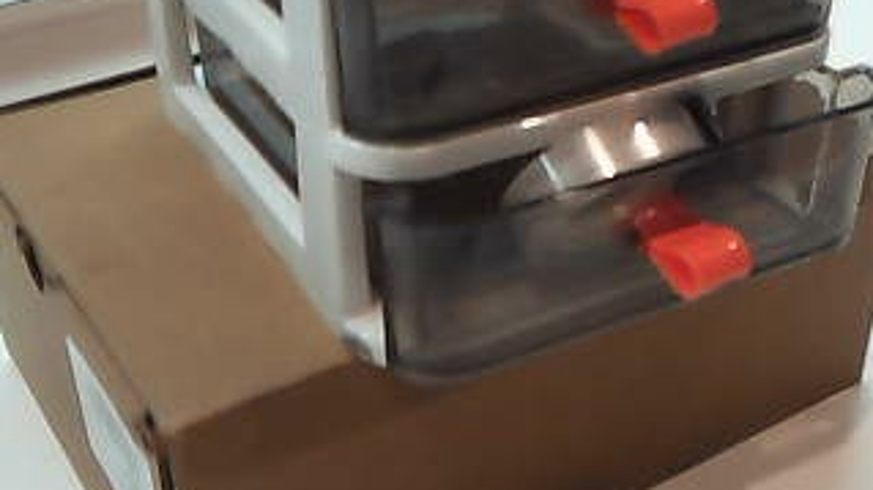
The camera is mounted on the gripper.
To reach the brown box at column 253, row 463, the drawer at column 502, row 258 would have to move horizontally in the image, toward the left.
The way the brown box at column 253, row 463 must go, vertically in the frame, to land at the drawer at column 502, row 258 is up.
